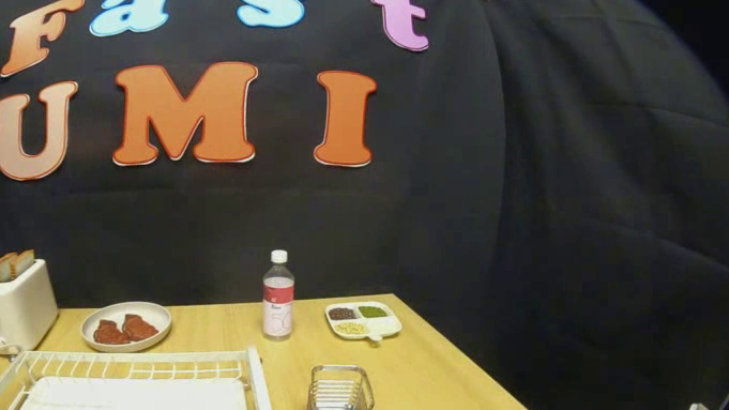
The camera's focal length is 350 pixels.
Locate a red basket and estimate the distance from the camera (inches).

not in the image

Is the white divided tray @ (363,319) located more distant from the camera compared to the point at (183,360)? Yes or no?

yes

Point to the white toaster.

(12,305)

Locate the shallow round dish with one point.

(125,325)

